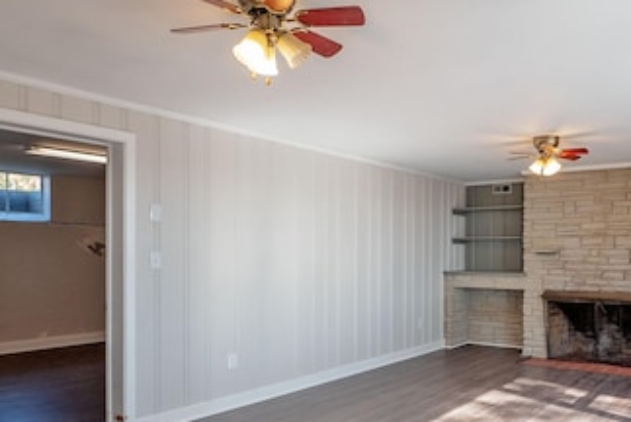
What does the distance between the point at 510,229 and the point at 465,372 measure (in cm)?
265

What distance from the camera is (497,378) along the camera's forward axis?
18.4 feet

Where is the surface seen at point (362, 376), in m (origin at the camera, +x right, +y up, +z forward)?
(0.53, -1.79, 5.95)

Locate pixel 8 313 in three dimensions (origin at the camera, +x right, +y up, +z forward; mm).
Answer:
(-3942, -1396, 8272)

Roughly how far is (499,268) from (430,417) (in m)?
4.02

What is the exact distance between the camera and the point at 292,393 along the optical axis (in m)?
5.32

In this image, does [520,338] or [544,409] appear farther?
[520,338]

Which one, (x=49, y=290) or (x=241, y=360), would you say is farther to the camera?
(x=49, y=290)

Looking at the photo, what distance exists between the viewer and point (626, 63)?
288 cm

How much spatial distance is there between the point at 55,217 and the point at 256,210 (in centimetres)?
464

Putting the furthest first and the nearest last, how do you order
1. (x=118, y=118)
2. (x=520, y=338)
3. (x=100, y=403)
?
(x=520, y=338) > (x=100, y=403) > (x=118, y=118)

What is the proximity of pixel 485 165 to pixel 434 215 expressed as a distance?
3.93ft

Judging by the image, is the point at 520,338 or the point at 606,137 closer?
the point at 606,137

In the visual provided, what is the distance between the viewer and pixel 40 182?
345 inches

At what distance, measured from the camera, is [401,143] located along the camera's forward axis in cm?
543

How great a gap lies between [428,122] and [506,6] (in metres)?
2.16

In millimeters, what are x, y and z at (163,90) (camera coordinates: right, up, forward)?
(-963, 786, 4043)

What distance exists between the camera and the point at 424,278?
725 centimetres

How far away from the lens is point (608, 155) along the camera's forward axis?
5.60 meters

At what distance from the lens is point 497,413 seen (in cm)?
436

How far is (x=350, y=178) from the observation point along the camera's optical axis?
6.20 meters

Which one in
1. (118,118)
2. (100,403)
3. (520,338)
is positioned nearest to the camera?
(118,118)

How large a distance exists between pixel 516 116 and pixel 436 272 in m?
3.70
